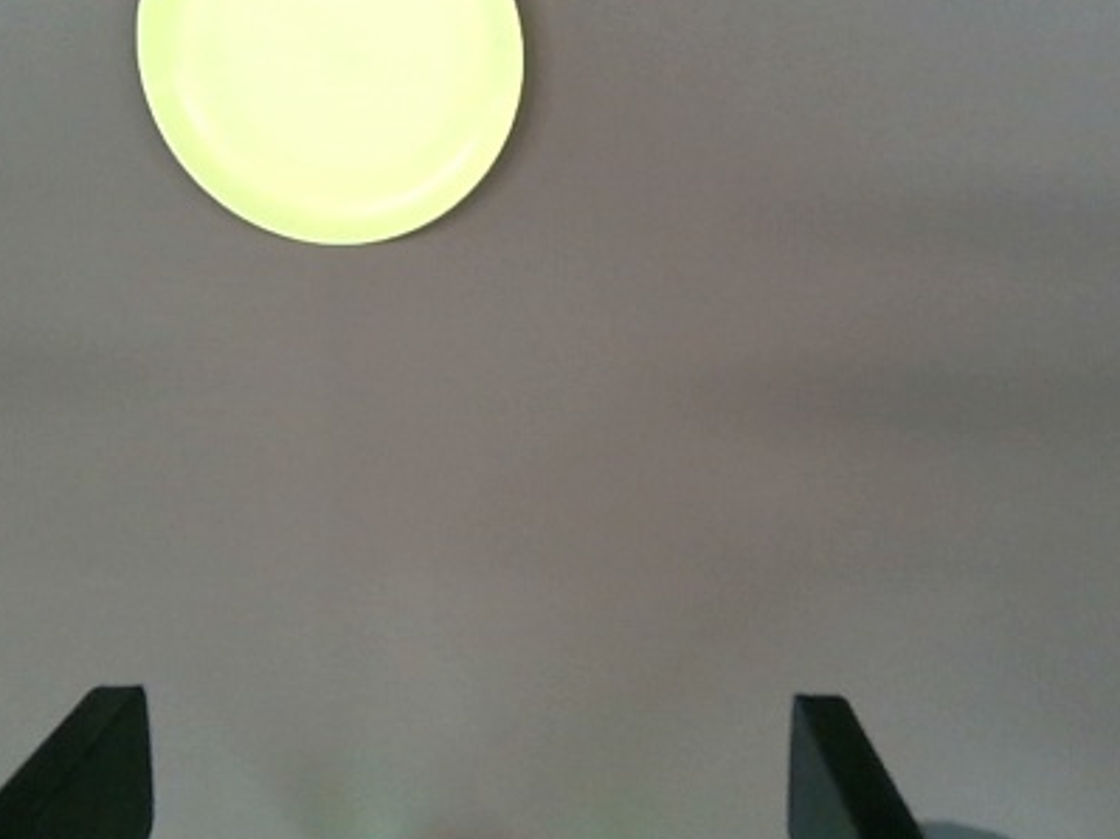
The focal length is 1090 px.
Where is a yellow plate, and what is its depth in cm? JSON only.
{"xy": [333, 46], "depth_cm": 53.7}
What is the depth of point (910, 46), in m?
0.540
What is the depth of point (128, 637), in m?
0.652
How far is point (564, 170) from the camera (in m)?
0.561
